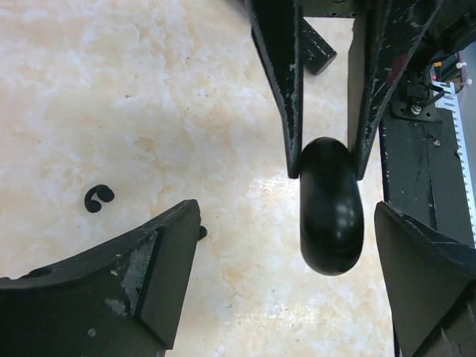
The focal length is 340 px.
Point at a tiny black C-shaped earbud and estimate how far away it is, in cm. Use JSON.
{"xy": [104, 194], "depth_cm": 31.8}
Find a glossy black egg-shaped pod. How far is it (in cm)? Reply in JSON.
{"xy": [331, 206], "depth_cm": 12.5}
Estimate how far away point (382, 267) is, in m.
0.14
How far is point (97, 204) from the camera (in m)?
0.32
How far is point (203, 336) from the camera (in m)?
0.31
